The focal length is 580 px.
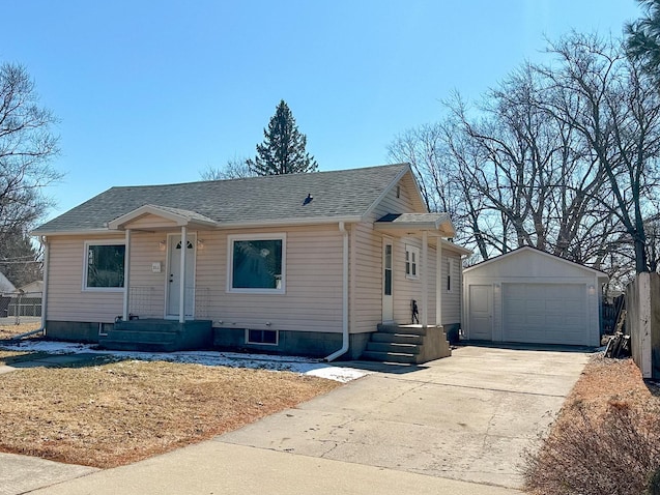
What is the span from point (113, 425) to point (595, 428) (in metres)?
4.92

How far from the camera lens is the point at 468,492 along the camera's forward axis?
15.4 feet

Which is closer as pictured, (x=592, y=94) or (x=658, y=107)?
(x=658, y=107)

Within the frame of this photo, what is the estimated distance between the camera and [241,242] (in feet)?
44.6

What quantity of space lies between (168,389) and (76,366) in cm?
295

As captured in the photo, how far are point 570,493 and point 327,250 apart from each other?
8864 mm

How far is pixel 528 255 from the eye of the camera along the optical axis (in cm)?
1912

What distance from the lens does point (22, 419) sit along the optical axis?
6.31m

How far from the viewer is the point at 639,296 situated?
10060 millimetres

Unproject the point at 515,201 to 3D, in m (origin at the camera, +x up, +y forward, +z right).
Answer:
(2.38, 29.93, 9.59)

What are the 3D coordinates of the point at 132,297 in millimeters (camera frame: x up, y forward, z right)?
(-1265, 14566, -4984)

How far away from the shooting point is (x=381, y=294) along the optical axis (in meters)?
14.0

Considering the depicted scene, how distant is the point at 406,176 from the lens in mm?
15572

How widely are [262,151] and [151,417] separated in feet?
127

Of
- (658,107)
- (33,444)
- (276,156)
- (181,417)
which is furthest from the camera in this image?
(276,156)

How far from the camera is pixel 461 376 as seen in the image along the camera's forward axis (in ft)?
34.8

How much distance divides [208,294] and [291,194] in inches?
127

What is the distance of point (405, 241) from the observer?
1561cm

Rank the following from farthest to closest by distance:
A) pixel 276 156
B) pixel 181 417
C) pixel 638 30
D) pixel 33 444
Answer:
pixel 276 156 → pixel 638 30 → pixel 181 417 → pixel 33 444

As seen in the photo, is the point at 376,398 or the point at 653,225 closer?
the point at 376,398

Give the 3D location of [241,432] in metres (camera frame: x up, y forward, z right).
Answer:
(-2.05, 6.42, -0.98)

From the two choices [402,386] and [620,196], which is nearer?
[402,386]

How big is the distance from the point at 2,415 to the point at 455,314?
1564 centimetres
